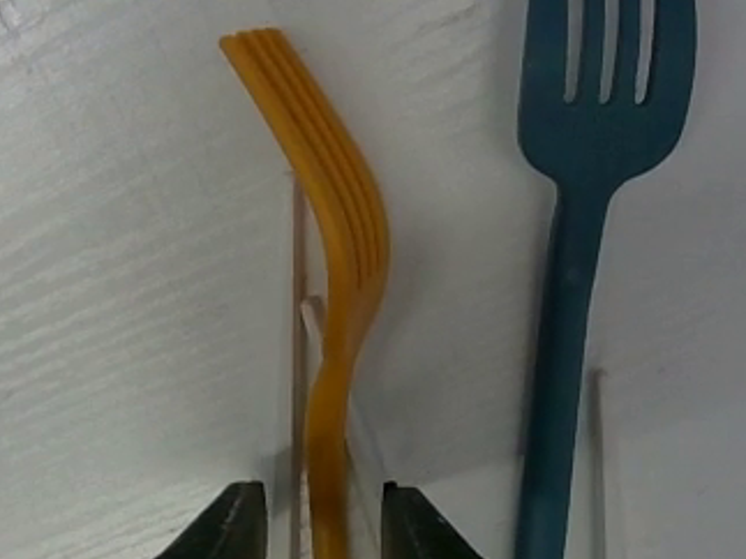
Query: If the dark blue plastic fork at (601, 105) got shoved away from the orange-gold plastic fork at (333, 289), would it move to the right from the camera's view?
A. yes B. no
Result: A
Query: Would a gripper moving from the orange-gold plastic fork at (333, 289) to the dark blue plastic fork at (601, 105) need to go leftward in the frame?
A. yes B. no
Result: B
Query: If the photo is cropped starting at the lower edge, would the dark blue plastic fork at (601, 105) be removed before the orange-gold plastic fork at (333, 289)?
A. yes B. no
Result: B
